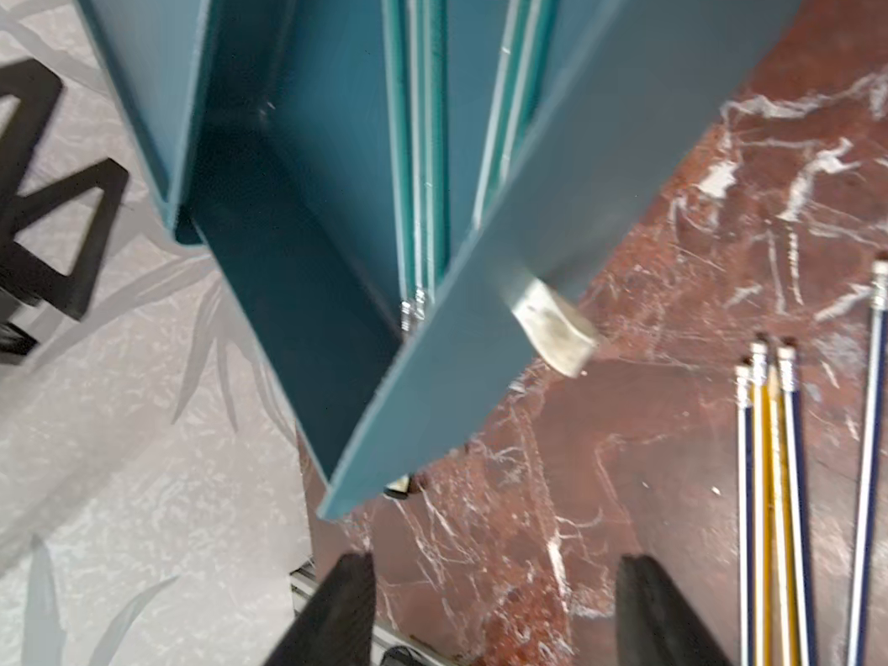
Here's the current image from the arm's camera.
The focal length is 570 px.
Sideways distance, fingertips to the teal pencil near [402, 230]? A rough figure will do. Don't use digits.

Left four centimetres

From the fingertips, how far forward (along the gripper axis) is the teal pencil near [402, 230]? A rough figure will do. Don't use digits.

Fourteen centimetres

